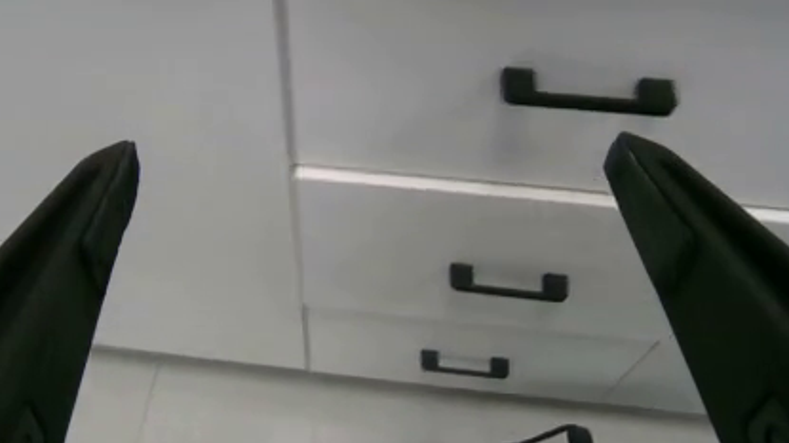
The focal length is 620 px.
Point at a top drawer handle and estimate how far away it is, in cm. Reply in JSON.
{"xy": [653, 103], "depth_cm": 35.5}
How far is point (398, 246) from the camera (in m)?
0.52
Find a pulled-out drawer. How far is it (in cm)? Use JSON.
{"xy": [480, 358], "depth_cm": 70.0}
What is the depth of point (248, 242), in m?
0.55
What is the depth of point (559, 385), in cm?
74.7
